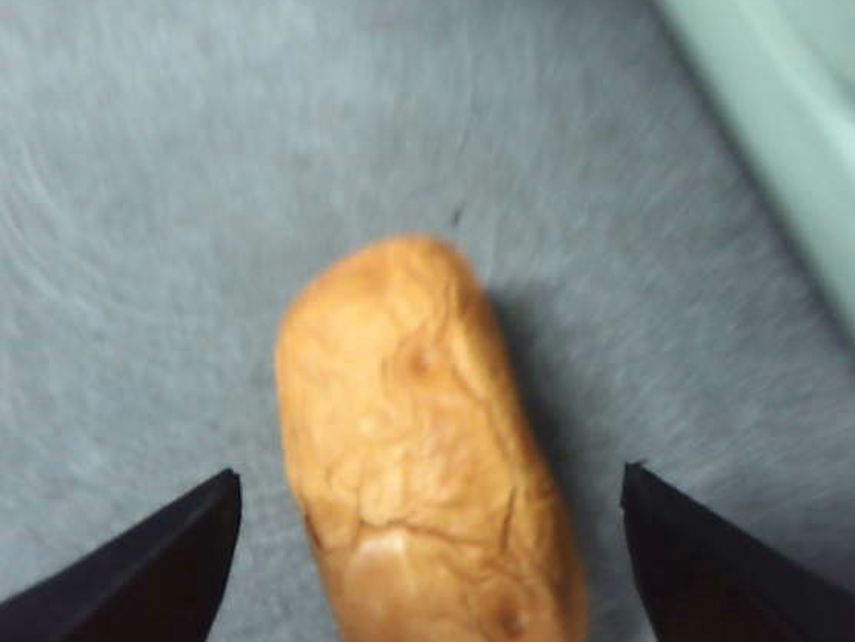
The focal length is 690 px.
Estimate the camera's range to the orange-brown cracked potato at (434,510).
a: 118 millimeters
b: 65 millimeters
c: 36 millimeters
a
